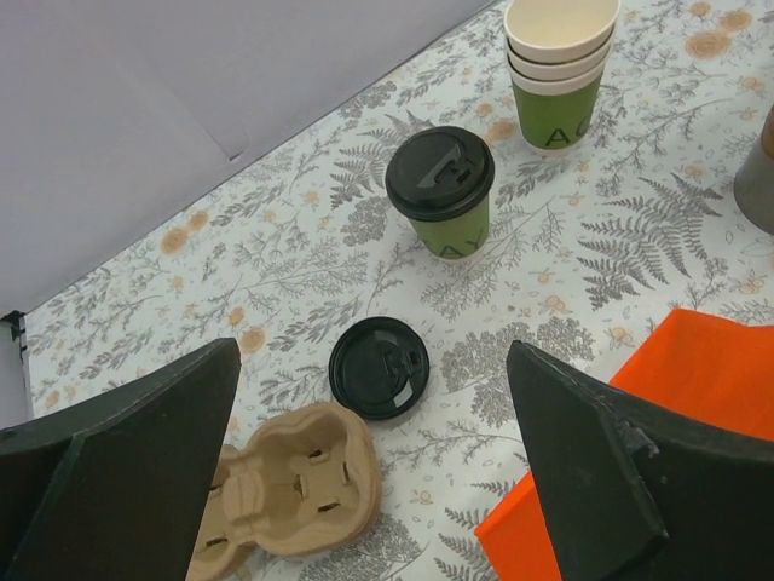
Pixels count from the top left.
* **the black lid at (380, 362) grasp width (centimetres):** 9.3
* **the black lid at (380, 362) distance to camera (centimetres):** 43.7
